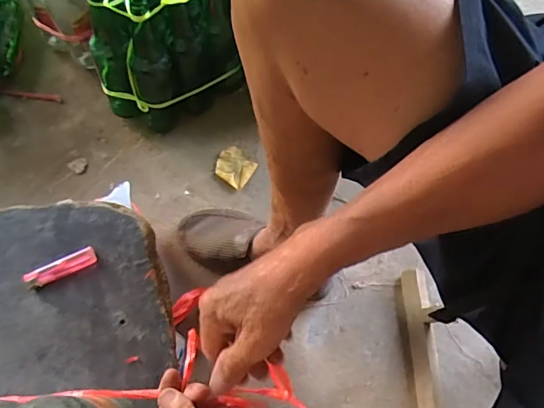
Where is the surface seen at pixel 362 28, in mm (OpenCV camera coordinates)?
(66, -129, 331)

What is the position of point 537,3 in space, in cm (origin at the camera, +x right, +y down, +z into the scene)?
(61.9, -46.6, 105.0)

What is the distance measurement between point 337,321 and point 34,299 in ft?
1.48

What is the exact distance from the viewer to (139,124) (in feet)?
2.96

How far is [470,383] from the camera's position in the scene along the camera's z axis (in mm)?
705

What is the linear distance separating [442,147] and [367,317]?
1.598 ft

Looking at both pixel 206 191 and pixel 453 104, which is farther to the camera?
pixel 206 191

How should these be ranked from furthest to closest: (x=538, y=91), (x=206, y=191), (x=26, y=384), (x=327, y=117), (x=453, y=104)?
(x=206, y=191)
(x=26, y=384)
(x=327, y=117)
(x=453, y=104)
(x=538, y=91)

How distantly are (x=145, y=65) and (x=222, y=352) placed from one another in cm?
53.4

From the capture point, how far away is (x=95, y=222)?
56.3 cm

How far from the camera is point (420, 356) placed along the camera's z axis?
0.69m

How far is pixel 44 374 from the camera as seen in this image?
0.49 metres

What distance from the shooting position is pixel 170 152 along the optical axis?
88.2 cm

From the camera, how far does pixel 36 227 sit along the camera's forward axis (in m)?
0.56

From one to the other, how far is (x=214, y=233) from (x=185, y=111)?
0.29 metres

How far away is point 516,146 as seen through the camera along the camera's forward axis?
30.2 cm

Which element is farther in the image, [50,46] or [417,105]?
[50,46]

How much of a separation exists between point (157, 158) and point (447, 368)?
63.2cm

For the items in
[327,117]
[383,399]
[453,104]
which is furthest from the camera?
[383,399]

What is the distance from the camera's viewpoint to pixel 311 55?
1.186ft

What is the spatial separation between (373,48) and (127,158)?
2.142ft

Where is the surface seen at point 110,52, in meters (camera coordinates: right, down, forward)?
(-0.275, -0.257, 0.766)
